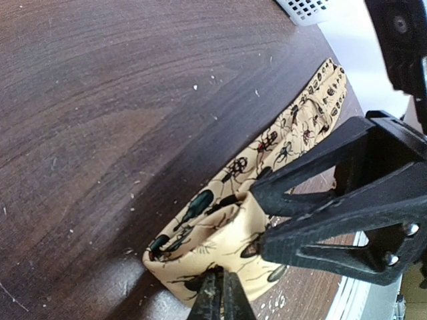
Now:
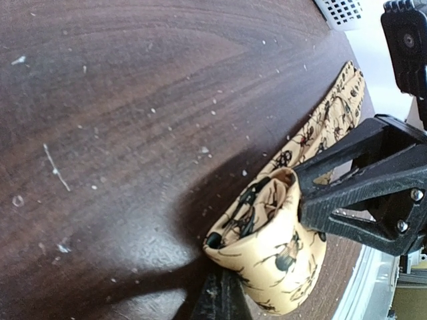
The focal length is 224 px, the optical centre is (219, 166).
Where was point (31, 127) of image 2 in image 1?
out of view
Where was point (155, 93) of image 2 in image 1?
[69, 213]
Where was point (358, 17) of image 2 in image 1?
[323, 8]
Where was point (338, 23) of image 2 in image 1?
[302, 17]
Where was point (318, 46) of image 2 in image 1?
[277, 55]
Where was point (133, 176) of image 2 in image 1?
[70, 291]
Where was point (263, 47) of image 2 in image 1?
[193, 95]
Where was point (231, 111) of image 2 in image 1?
[154, 198]
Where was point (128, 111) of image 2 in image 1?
[50, 239]
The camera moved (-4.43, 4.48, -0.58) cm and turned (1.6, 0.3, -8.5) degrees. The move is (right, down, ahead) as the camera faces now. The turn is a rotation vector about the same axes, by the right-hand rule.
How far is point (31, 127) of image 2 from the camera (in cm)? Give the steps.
Same point in image 1: out of view, so can't triangulate
Estimated depth: about 5.7 cm
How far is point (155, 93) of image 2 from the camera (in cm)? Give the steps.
Same point in image 1: (69, 213)
Lens distortion: too large to triangulate
Estimated depth: about 9.1 cm
